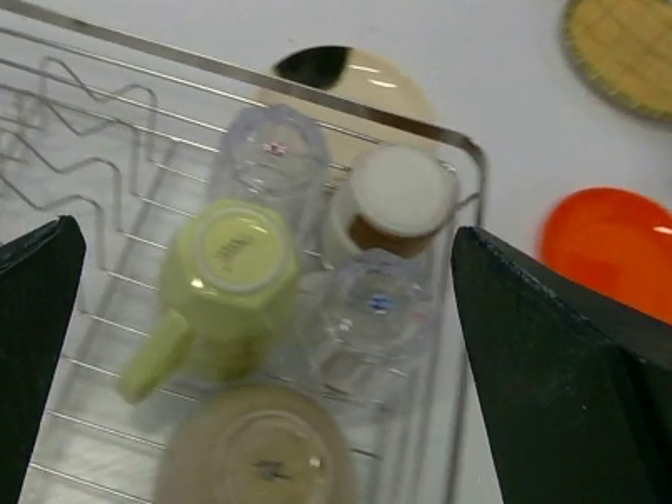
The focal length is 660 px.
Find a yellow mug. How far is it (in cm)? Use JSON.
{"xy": [229, 272], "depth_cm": 32.5}
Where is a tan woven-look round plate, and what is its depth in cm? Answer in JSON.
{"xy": [636, 45], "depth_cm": 66.1}
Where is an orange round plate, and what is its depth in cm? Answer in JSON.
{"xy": [611, 239], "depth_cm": 53.2}
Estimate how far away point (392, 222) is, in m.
0.39
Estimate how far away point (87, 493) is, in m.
0.38
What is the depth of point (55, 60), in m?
0.54
